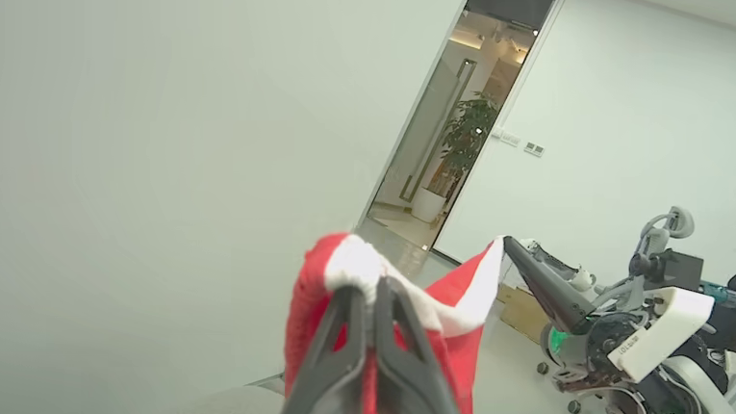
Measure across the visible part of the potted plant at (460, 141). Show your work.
Actual size ≈ 123.8 cm
Endpoints: (421, 219), (485, 94)
Size in the image = √((485 - 421)² + (219 - 94)²) = 140 px
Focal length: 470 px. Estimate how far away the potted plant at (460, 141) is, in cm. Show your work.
Depth = focal length · actual size / size in the image = 470 · 123.8 / 140 = 415.6 cm
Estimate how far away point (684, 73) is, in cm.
325.1
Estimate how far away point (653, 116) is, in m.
3.335
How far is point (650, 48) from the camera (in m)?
3.338
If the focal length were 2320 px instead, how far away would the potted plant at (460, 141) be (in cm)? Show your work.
Depth = focal length · actual size / size in the image = 2320 · 123.8 / 140 = 2051.5 cm
